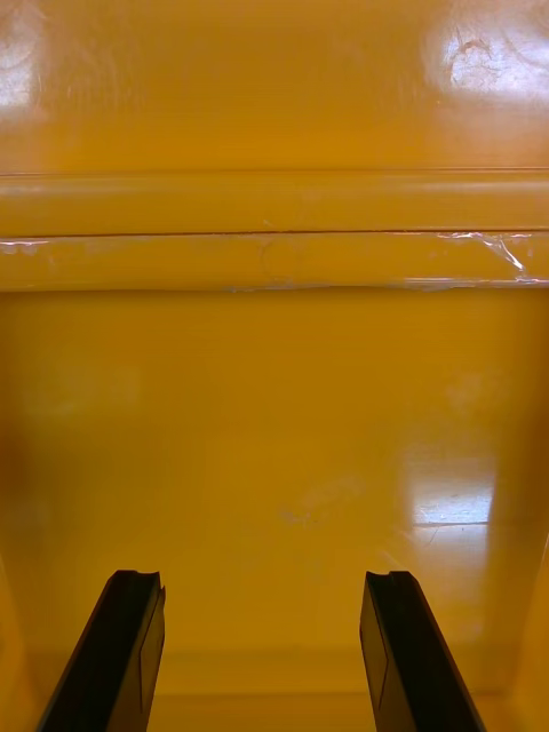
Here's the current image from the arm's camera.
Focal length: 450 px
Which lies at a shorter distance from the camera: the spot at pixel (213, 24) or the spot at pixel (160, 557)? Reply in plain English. The spot at pixel (213, 24), it seems.
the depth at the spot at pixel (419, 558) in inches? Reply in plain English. 9.7 in or so.
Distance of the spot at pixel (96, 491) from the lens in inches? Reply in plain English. Somewhere near 9.0 in.
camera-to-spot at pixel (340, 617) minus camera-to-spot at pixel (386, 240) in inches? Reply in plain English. I'd say 5.3 in.
